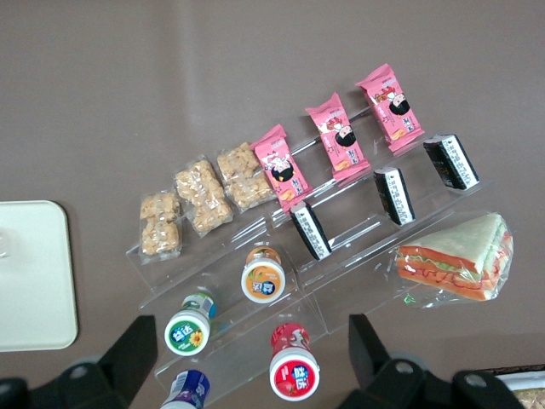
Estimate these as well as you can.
Prompt: Right or left — which way should the gripper go to line up with the green gum?
Response: left

Prompt: In this shot, which object is closer to the gripper's fingertips, the orange-lidded jar at (263, 279) or the blue-lidded jar at (187, 389)?
Response: orange-lidded jar

Prompt: Which horizontal direction does the green gum take toward the red-lidded jar at (294, 368) in this image, right or left?
Response: right

Prompt: In the image, which vertical direction moves the gripper away from the green gum?
Response: up

